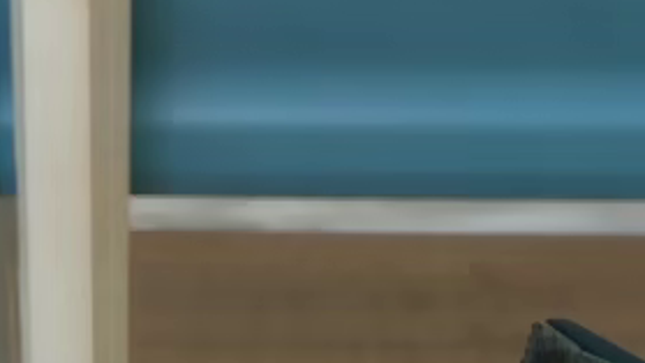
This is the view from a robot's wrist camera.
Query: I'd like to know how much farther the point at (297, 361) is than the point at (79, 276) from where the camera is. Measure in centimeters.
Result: 27.5
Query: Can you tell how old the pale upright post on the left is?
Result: No, I can't tell its age from the photo.
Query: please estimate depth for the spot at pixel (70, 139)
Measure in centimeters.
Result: 14.5
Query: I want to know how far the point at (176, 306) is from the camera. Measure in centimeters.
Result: 45.8
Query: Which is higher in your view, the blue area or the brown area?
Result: The blue area
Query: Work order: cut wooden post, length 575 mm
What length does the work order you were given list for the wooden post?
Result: The work order lists a length of 575 mm.
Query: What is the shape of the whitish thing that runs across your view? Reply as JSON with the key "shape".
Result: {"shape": "long straight strip"}
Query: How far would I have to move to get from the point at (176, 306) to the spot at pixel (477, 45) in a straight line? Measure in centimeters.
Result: 32.3
